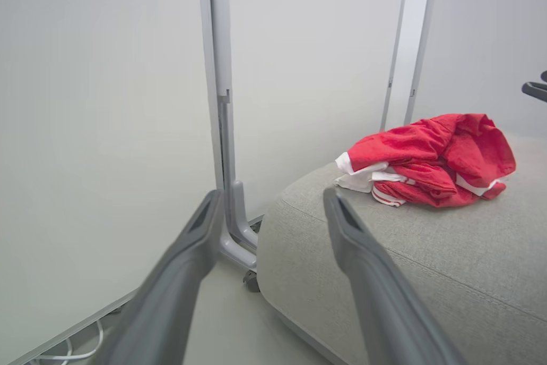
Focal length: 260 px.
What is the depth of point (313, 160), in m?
1.053
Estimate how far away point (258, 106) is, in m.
0.747
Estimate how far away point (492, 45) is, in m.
0.974
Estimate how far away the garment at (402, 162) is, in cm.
39.6
